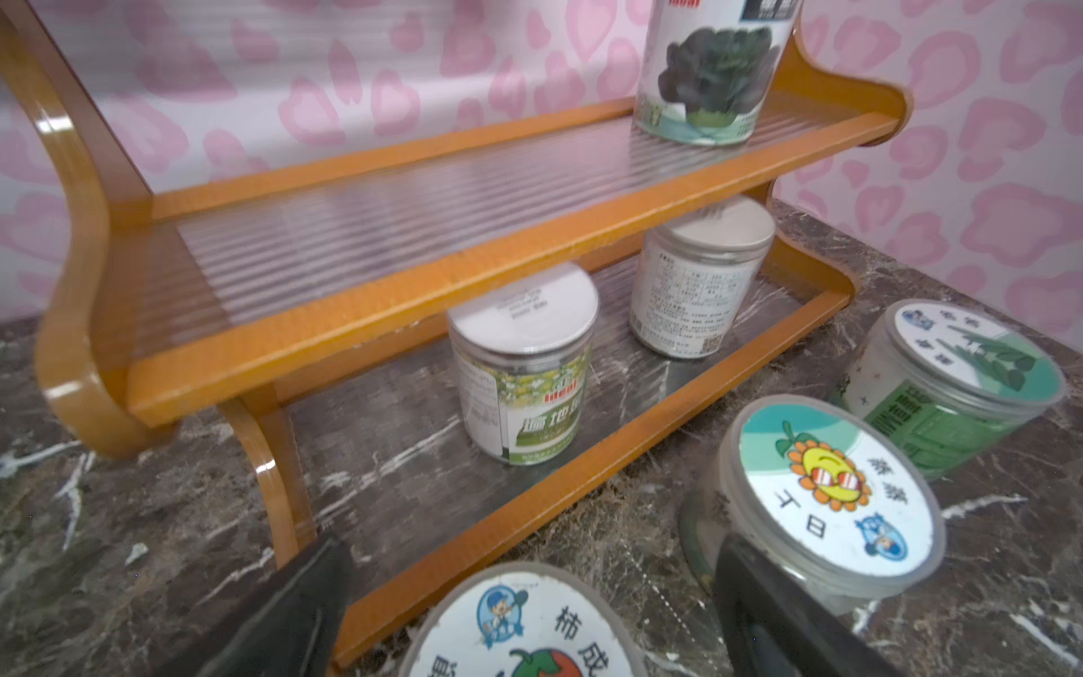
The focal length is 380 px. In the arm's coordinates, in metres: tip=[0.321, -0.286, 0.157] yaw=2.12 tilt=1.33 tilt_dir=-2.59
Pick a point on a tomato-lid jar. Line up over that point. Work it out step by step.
Tomato-lid jar: at (523, 627)
Spot straight below the gripper: (528, 620)
Gap right in the image ≈ -0.002 m
Gap up in the image ≈ -0.001 m
Image right, in the arm's axes = (cos(yaw), sin(yaw)) = (cos(2.12), sin(2.12)) = (-0.522, 0.853)
Image up, in the arm's axes = (-sin(yaw), cos(yaw)) = (-0.853, -0.522)
Move = gap right × image right + gap up × image up = -0.002 × (-0.522, 0.853) + (-0.001) × (-0.853, -0.522) = (0.002, -0.001) m
New position = tip + move = (0.321, -0.286) + (0.002, -0.001) = (0.323, -0.287) m
Distance to move = √(0.002² + (-0.001)²) = 0.002 m
Lined up before the move (within 0.02 m)? 0.002 < 0.02, so yes
